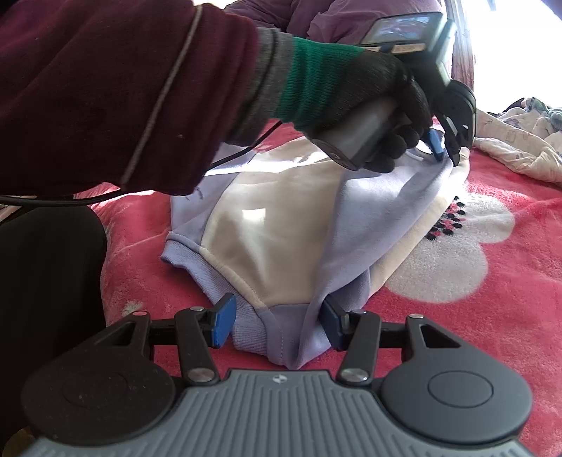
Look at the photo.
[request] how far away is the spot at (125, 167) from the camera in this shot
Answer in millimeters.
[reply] 116mm.
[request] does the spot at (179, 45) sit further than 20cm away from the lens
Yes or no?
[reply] No.
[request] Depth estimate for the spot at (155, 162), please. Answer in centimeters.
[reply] 11.9cm.
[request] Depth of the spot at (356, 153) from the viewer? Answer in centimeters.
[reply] 17.4cm.
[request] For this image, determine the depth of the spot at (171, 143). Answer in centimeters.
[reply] 11.6cm.
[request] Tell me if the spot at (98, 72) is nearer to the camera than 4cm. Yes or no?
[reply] No.
